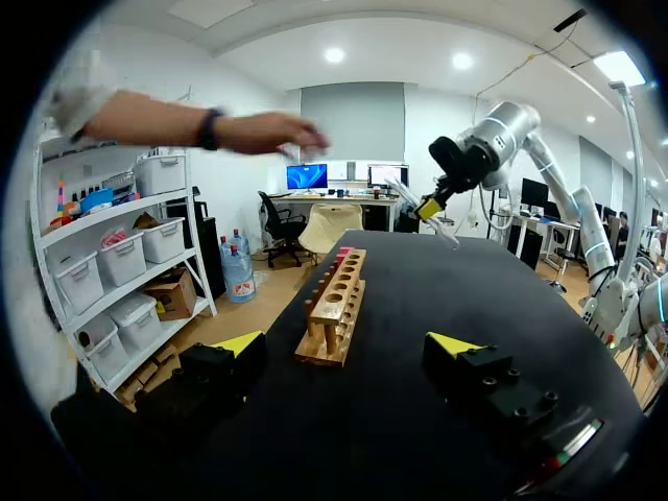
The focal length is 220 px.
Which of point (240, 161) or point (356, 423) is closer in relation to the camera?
point (356, 423)

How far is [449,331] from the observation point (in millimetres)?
328

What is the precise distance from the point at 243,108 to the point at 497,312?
9.344ft

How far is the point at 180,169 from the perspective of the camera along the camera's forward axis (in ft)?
3.371

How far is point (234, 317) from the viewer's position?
1.513m

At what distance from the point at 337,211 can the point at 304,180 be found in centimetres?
109.3

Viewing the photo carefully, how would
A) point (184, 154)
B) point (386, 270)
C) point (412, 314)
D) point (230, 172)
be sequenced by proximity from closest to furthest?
point (412, 314) → point (386, 270) → point (184, 154) → point (230, 172)

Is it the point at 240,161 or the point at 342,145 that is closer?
the point at 240,161

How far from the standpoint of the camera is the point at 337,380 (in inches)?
9.65

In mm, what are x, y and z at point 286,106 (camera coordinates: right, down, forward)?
(-872, -2237, 2697)

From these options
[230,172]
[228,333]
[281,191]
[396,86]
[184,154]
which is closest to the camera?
[184,154]

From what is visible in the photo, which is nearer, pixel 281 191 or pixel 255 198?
pixel 255 198

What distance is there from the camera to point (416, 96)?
91.84 inches

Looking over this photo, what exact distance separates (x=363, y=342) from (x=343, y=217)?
1.833 metres

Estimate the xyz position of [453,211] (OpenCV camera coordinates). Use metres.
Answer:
(1.493, -0.598, 2.708)

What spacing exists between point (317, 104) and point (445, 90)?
184.8cm

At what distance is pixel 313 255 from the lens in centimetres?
279.7

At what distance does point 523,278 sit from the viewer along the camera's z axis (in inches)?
19.65

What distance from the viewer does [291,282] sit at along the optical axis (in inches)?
83.15

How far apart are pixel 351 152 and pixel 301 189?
86.5 cm

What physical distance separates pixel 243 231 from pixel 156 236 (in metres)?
1.598

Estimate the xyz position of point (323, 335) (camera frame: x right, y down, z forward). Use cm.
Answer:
(-3.1, 11.9, 30.9)

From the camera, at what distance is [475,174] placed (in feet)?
1.096
